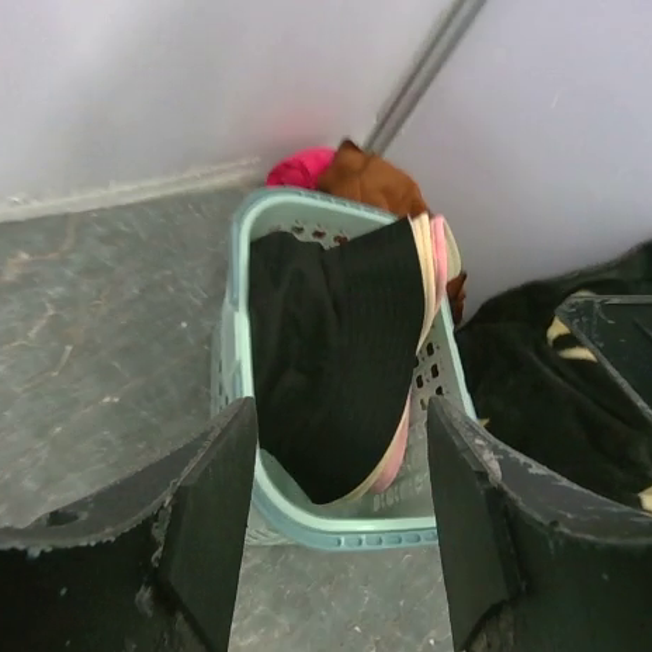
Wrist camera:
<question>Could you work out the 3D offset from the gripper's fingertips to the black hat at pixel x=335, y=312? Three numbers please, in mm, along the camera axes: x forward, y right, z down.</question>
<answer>(259, -8, -37)</answer>
